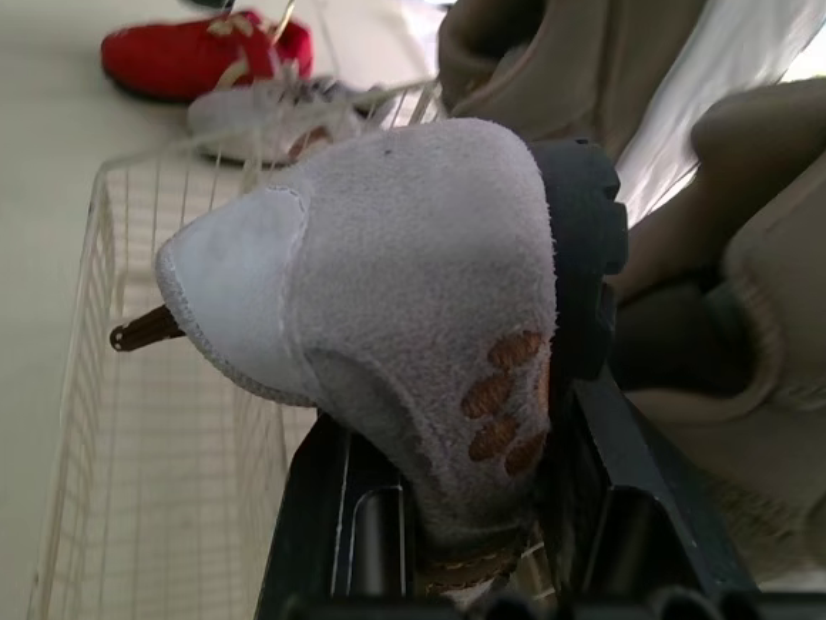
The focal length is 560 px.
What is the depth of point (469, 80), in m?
0.223
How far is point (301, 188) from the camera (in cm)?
6.4
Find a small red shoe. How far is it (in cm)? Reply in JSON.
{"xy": [173, 63], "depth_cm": 43.5}
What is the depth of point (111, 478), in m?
0.280
